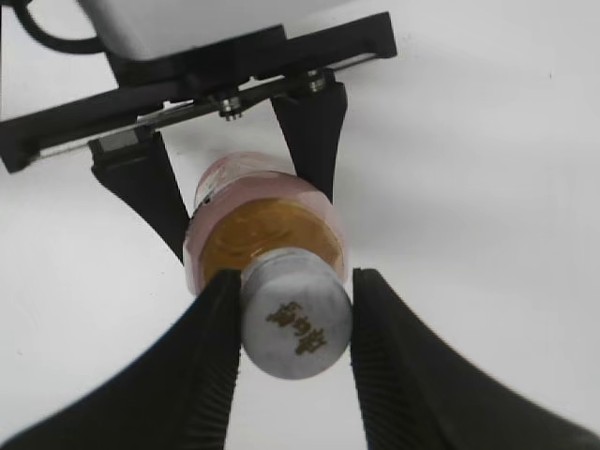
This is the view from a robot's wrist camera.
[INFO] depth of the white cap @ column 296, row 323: 10.8 centimetres
